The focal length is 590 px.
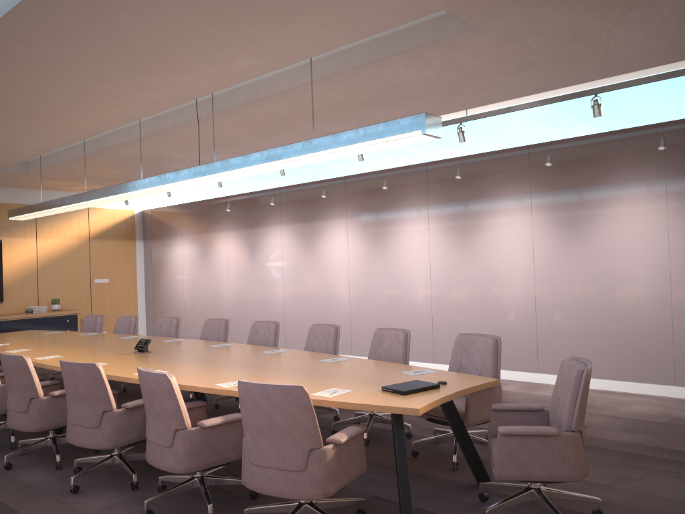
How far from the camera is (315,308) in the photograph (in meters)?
10.1

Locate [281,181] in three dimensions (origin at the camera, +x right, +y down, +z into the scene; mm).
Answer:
(-1134, -1410, 11112)

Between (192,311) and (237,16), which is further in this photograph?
(192,311)

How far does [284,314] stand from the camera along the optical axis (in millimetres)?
10626

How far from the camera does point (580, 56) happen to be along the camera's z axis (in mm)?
4490

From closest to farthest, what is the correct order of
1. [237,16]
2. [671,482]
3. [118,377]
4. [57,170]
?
[237,16] → [671,482] → [118,377] → [57,170]

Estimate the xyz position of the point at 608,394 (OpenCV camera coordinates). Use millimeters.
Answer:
(3041, 1572, 6783)

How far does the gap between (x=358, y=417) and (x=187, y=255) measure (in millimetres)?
7997

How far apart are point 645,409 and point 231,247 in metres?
7.83

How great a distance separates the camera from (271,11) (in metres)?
3.50

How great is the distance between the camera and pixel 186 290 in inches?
497

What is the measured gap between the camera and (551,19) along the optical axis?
377 cm

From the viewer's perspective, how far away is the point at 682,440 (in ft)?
16.5

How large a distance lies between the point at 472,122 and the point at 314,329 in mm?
4017

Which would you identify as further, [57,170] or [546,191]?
[57,170]

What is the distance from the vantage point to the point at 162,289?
43.3 feet

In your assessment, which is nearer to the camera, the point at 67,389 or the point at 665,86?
the point at 67,389

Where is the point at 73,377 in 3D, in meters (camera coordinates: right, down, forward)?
(-1.95, 0.87, 4.31)

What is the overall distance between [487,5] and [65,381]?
3888mm

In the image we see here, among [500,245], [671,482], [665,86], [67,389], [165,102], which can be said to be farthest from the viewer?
[500,245]

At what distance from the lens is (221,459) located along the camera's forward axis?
3.82m

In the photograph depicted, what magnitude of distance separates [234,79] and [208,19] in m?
1.16

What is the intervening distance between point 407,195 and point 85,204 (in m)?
4.42
